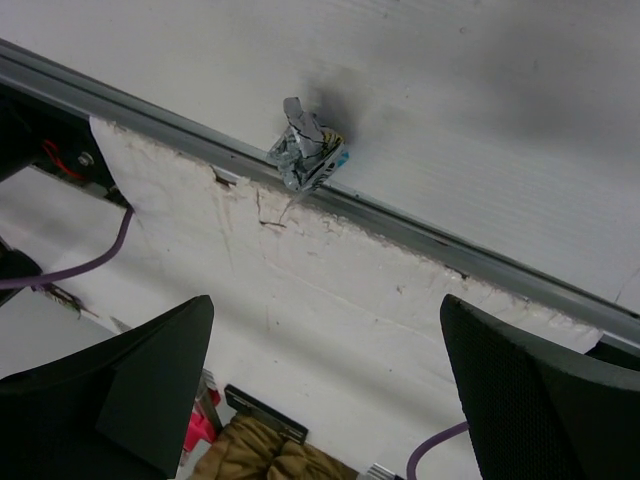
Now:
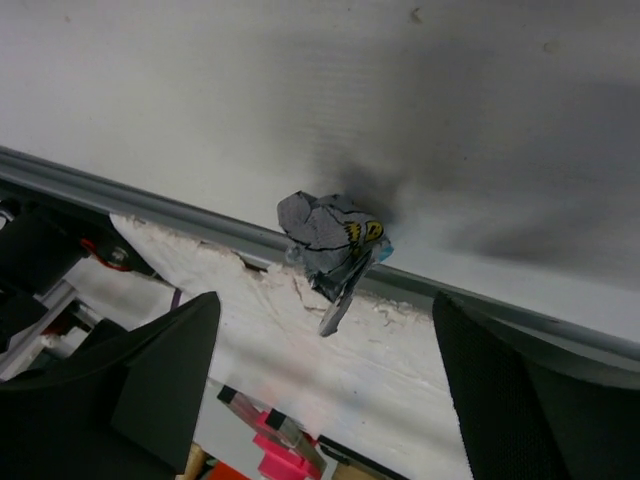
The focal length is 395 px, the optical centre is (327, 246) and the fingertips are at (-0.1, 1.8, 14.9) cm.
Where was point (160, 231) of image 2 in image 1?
[140, 139]
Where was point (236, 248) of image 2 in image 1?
[211, 162]
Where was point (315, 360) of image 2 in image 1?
[249, 286]
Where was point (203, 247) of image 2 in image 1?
[180, 157]
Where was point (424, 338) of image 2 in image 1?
[353, 247]
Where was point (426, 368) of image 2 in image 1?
[348, 280]
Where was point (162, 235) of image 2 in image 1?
[141, 143]
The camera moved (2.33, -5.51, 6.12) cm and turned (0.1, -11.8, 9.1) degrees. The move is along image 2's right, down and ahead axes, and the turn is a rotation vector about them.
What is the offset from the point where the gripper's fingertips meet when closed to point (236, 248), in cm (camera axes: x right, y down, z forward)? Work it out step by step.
Same point in image 1: (211, 162)
Lens distortion: small
Without the rotation = (211, 162) rotated by (-0.1, 11.8, -9.1) degrees = (284, 178)
Parallax in y = 178 − 248 = -70 px
Pixels from centre = 178 − 246 = -68 px
Depth = (focal length × move down − pixels from centre × move ahead) / parallax = (395 × (-5.51) − (-68) × 6.12) / (-70) = (-2176.45 − (-416.16)) / (-70) = -1760.29 / (-70) = 25.1 cm
Right of the camera = (x − centre x) × depth / focal length = (236 − 327) × 25.1 / 395 = -5.8 cm
Down from the camera = (y − centre y) × depth / focal length = (248 − 246) × 25.1 / 395 = 0.1 cm
Offset = (right, down, depth) − fingertips = (-5.8, 0.1, 25.1) − (-0.1, 1.8, 14.9) = (-5.7, -1.7, 10.2) cm
Would the fingertips close on that exact spot? no
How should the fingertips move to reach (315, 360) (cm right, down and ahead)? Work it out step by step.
Same point in image 1: (249, 286)
Lens distortion: small
Without the rotation = (249, 286) rotated by (-0.1, 11.8, -9.1) degrees = (338, 291)
Parallax in y = 291 − 360 = -69 px
Pixels from centre = 291 − 246 = 45 px
Depth = (focal length × move down − pixels from centre × move ahead) / parallax = (395 × (-5.51) − 45 × 6.12) / (-69) = (-2176.45 − 275.4) / (-69) = -2451.85 / (-69) = 35.5 cm
Right of the camera = (x − centre x) × depth / focal length = (315 − 327) × 35.5 / 395 = -1.1 cm
Down from the camera = (y − centre y) × depth / focal length = (360 − 246) × 35.5 / 395 = 10.2 cm
Offset = (right, down, depth) − fingertips = (-1.1, 10.2, 35.5) − (-0.1, 1.8, 14.9) = (-1.0, 8.4, 20.6) cm
Would the fingertips close on that exact spot? no
